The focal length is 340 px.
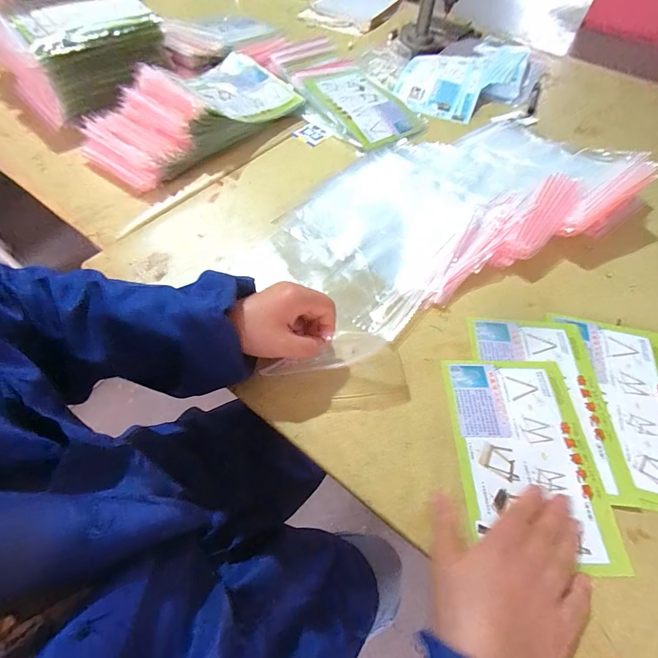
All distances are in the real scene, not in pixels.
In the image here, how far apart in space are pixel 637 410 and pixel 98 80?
92.4 centimetres

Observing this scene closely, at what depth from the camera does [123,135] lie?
54.4 cm

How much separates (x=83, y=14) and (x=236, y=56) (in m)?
0.253

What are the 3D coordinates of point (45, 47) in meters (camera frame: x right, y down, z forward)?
(-0.449, -0.445, 0.537)

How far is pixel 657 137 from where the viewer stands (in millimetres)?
677

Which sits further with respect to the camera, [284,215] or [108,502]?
[284,215]

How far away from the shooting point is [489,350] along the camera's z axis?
41.4cm

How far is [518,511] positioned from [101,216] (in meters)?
0.640

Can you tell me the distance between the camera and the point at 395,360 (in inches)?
15.90

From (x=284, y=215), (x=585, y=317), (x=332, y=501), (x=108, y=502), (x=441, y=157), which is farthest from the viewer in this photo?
(x=332, y=501)

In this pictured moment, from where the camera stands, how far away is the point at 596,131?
0.677m

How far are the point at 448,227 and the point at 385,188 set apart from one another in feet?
0.416

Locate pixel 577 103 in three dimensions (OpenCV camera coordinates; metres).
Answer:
(0.538, -0.489, 0.735)

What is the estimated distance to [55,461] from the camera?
8.45 inches

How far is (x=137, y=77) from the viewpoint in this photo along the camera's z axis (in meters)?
0.576

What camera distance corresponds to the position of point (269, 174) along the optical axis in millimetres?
572

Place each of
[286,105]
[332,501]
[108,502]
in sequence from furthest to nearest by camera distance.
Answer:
[332,501] → [286,105] → [108,502]

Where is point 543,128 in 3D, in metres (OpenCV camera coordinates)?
(0.427, -0.401, 0.676)

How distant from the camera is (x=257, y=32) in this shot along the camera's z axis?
0.732 m

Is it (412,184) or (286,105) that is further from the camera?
(286,105)

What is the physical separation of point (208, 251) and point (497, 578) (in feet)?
1.564

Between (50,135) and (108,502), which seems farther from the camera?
(50,135)

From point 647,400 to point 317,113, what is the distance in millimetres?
675
